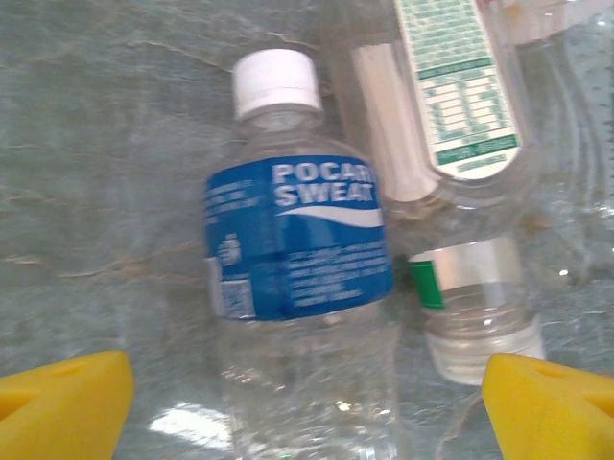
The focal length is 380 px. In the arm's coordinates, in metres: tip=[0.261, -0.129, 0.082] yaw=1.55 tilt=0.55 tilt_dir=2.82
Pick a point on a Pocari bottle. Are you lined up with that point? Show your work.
Pocari bottle: at (298, 287)
Spot straight below the gripper: (279, 321)
Error right in the image ≈ 0.000 m
Error up in the image ≈ 0.019 m
Image right, in the arm's axes = (cos(yaw), sin(yaw)) = (cos(1.55), sin(1.55)) = (0.021, 1.000)
Image up, in the arm's axes = (-sin(yaw), cos(yaw)) = (-1.000, 0.021)
Move = error right × image right + error up × image up = 0.000 × (0.021, 1.000) + 0.019 × (-1.000, 0.021) = (-0.019, 0.000) m
Goal = tip + move = (0.261, -0.129) + (-0.019, 0.000) = (0.242, -0.129) m
Distance to move = √((-0.019)² + 0.000²) = 0.019 m
Lined up (within 0.02 m)? 0.019 < 0.02, so yes
